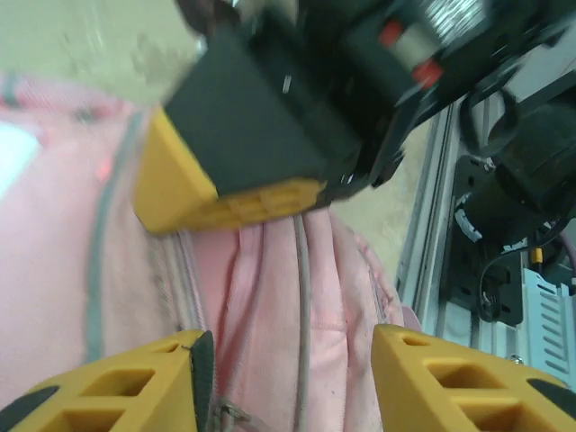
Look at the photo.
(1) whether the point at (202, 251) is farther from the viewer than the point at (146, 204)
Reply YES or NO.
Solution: YES
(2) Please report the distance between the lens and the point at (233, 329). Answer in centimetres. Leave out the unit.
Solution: 17.8
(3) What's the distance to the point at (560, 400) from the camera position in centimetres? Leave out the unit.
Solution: 5.7
